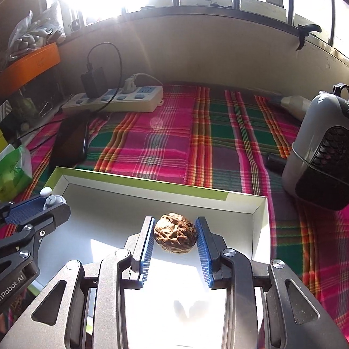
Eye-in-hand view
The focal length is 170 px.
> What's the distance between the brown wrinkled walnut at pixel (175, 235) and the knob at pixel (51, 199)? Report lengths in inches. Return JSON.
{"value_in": 4.5}
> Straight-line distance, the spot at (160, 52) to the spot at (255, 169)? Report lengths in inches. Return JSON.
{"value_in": 13.9}
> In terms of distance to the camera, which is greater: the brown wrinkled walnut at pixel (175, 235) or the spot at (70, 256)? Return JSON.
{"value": "spot at (70, 256)"}
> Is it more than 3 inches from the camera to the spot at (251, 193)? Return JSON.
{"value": true}
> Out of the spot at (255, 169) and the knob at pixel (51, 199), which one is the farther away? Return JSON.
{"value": "spot at (255, 169)"}
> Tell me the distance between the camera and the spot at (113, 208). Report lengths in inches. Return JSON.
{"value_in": 6.6}
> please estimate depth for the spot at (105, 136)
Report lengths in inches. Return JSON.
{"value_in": 9.9}
